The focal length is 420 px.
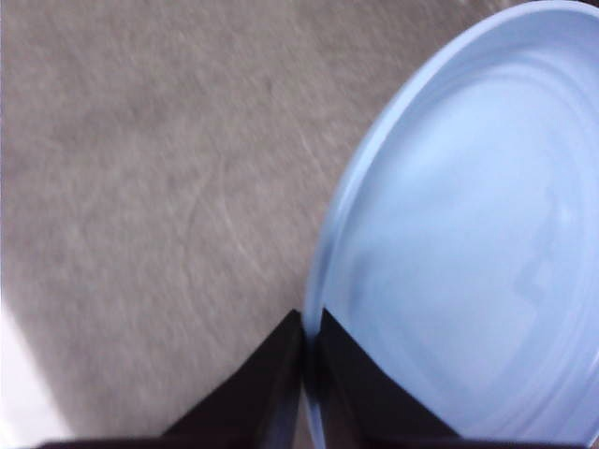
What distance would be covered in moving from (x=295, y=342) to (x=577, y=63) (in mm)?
138

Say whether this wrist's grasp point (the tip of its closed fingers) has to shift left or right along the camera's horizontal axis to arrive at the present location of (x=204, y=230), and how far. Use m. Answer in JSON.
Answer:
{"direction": "left", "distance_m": 0.048}

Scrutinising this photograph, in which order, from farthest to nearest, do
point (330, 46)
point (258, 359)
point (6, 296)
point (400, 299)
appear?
1. point (330, 46)
2. point (6, 296)
3. point (400, 299)
4. point (258, 359)

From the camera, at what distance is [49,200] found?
0.178m

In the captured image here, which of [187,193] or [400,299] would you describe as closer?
[400,299]

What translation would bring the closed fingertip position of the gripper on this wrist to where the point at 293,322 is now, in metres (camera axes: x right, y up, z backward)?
(-0.005, 0.003, 0.012)

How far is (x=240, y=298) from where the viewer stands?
0.191m

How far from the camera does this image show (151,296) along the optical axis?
7.17 inches

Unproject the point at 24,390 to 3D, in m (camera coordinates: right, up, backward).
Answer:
(-0.111, -0.066, -0.165)

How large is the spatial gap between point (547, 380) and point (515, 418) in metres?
0.022

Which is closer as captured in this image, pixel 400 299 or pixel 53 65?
pixel 400 299

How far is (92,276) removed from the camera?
0.583 ft

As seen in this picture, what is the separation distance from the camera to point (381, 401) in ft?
0.246

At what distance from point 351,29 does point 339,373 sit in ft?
0.639

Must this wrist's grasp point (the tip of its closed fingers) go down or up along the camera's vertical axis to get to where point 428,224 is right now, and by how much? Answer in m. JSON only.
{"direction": "up", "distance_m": 0.029}

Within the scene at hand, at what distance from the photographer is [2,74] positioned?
0.595 feet

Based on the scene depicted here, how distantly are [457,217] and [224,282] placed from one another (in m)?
0.103

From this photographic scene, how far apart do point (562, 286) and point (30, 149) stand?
0.230 metres

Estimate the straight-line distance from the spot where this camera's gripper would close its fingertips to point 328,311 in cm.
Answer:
0.8

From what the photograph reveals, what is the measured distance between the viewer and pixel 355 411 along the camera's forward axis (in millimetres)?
73

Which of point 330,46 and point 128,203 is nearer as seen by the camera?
point 128,203

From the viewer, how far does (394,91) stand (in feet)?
0.742

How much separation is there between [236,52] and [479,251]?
146 mm

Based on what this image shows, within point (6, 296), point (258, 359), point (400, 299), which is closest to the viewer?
point (258, 359)

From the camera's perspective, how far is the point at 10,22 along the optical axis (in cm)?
18.5

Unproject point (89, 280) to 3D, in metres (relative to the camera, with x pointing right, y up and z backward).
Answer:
(-0.091, -0.024, -0.177)

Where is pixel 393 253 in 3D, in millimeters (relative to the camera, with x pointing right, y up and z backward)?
(29, -10, -141)
